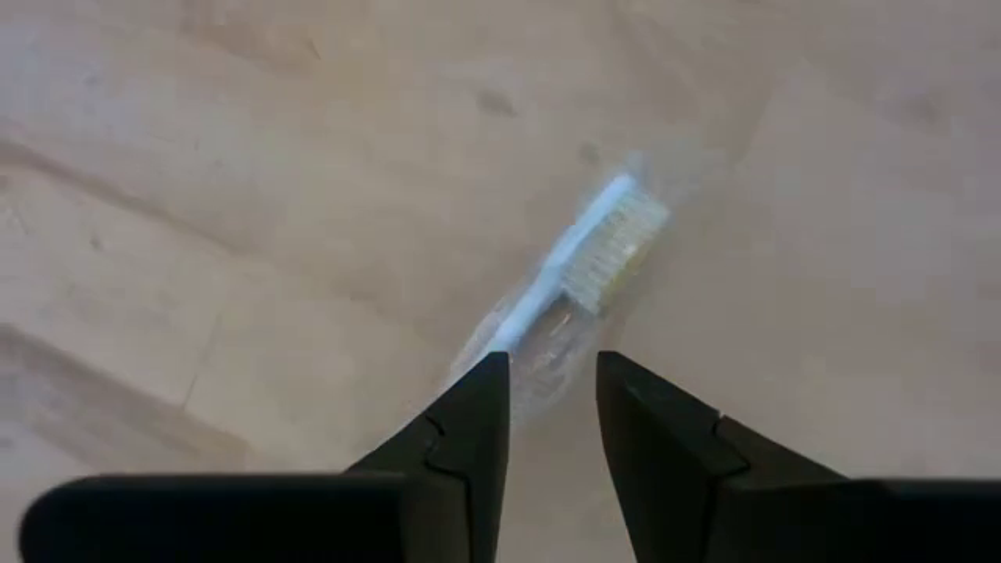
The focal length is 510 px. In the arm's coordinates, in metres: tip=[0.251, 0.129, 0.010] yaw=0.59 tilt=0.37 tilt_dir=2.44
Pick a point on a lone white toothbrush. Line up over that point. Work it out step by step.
Lone white toothbrush: pixel (582, 280)
Spot straight below the gripper: (552, 356)
Offset right in the image ≈ 0.007 m
Offset up in the image ≈ 0.019 m
Image right, in the arm's axes = (cos(yaw), sin(yaw)) = (cos(0.59), sin(0.59)) = (0.831, 0.556)
Image up, in the arm's axes = (-sin(yaw), cos(yaw)) = (-0.556, 0.831)
Move = offset right × image right + offset up × image up = 0.007 × (0.831, 0.556) + 0.019 × (-0.556, 0.831) = (-0.005, 0.020) m
Target = tip + move = (0.251, 0.129) + (-0.005, 0.020) = (0.246, 0.149) m
Length of the move = √((-0.005)² + 0.020²) = 0.021 m
Lined up before the move (within 0.02 m)? 0.021 ≥ 0.02, so no
